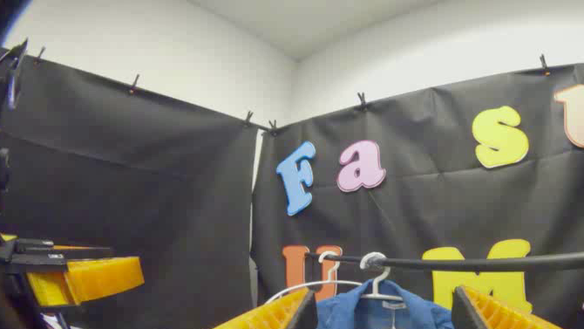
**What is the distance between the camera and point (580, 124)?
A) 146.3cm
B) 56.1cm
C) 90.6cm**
B

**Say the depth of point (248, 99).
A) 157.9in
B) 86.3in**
B

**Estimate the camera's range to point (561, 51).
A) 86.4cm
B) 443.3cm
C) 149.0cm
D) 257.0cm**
A

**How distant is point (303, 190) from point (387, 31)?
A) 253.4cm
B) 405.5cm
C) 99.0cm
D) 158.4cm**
D

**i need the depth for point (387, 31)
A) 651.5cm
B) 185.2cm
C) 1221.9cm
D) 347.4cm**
B

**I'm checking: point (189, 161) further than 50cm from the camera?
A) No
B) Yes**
B

